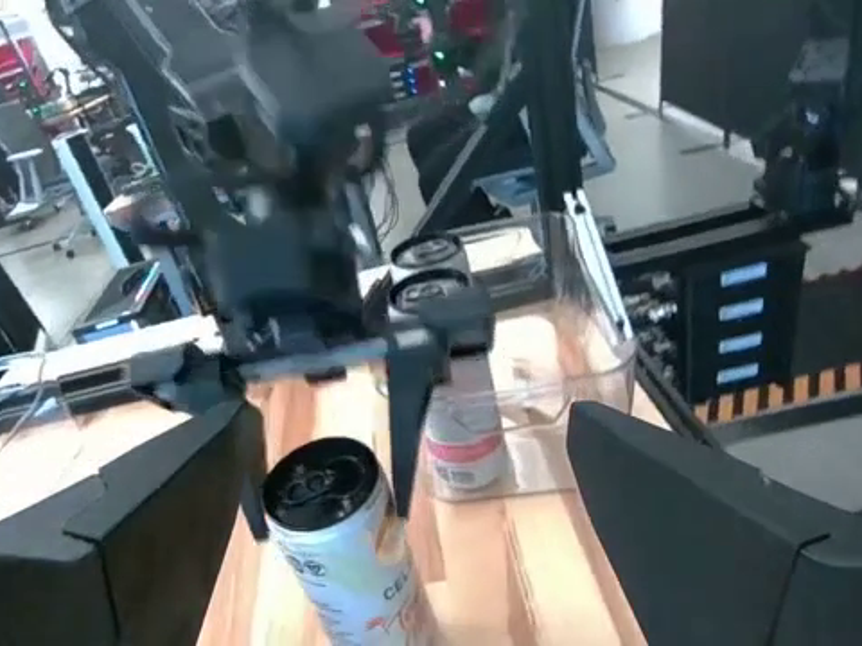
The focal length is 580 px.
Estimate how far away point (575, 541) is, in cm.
37.3
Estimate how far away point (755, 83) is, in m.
2.689
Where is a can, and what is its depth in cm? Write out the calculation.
Location: (331, 517)
Opposite edges: (295, 570), (403, 531)
Size in pixels = √((403 − 295)² + (570 − 531)²) = 115 px
True size ≈ 5.1 cm
Depth = focal length × true size ÷ size in pixels = 580 × 5.1 ÷ 115 = 25.7 cm
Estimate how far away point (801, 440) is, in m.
1.440
